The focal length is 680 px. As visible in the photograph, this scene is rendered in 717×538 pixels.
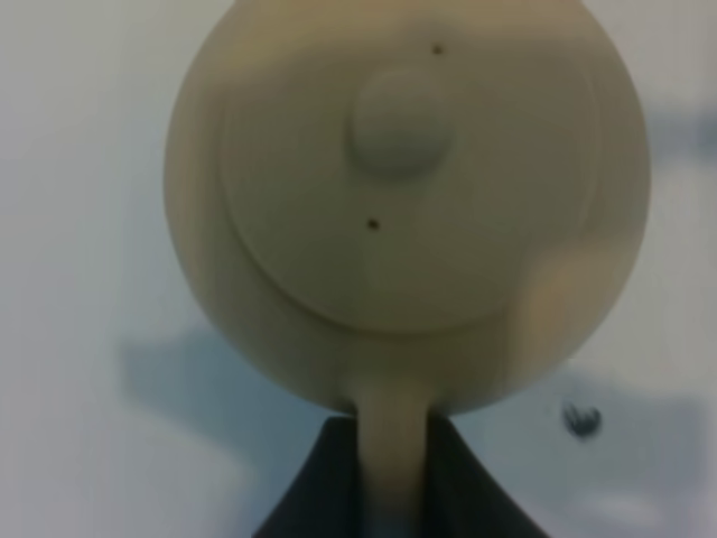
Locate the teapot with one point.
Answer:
(403, 202)

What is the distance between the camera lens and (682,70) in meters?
0.185

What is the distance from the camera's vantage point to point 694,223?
0.182 meters

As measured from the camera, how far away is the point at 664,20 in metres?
0.186

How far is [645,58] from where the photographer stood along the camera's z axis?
0.188 meters
